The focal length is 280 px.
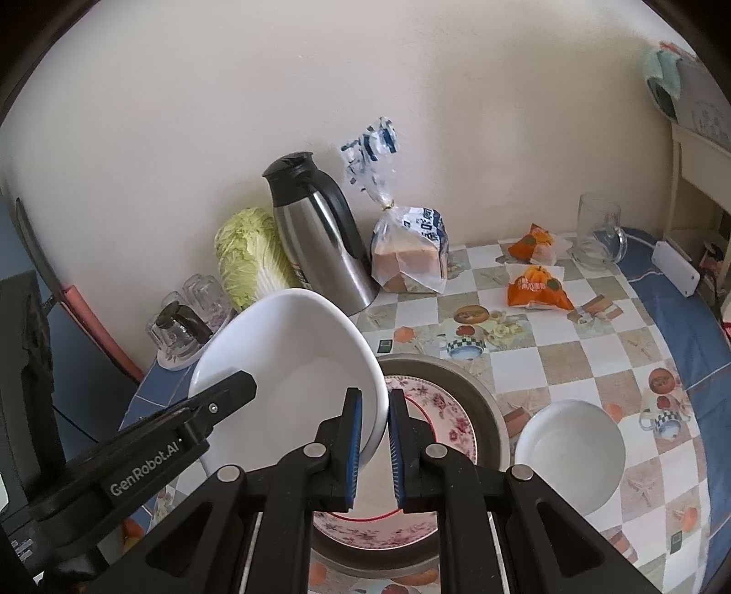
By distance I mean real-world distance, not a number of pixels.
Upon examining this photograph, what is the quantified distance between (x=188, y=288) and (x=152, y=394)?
0.285 m

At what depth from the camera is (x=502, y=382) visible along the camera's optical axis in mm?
308

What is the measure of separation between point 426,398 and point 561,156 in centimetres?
49.0

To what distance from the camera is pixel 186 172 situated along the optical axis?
469 millimetres

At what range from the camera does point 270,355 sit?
162mm

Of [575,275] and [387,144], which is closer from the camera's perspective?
[387,144]

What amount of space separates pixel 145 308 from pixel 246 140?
789 mm

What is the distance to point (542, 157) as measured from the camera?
1.227 ft

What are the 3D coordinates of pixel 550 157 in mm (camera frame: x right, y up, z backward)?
(329, 301, -369)

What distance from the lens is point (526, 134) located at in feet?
1.159

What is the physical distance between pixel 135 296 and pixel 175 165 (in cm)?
60.6

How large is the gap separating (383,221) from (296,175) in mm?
148

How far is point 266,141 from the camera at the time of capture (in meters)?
0.425

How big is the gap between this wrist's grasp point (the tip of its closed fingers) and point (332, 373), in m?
0.035

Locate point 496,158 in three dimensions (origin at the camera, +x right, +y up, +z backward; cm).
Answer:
(22.3, 28.9, -39.9)

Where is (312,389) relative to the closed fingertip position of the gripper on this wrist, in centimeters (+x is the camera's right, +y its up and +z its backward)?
(-3.6, -0.4, -3.4)

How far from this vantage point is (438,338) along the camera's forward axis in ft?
1.268

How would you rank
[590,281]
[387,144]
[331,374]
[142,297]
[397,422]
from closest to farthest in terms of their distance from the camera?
[397,422] < [331,374] < [387,144] < [590,281] < [142,297]

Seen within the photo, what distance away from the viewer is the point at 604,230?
0.338 m

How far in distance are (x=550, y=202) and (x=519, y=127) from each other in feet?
0.529

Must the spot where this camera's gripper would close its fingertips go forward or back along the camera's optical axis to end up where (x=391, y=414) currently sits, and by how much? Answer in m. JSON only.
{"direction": "back", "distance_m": 0.026}

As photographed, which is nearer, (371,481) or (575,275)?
(371,481)

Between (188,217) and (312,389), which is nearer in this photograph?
(312,389)

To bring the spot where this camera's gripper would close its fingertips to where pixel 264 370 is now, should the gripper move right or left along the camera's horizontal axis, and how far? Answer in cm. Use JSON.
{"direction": "left", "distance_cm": 6.7}

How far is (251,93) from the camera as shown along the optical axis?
1.165ft

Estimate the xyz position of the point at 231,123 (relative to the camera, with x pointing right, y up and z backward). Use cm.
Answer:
(-27.2, 38.9, -39.6)

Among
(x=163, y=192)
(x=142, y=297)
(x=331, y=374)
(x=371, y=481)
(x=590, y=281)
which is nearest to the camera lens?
(x=331, y=374)
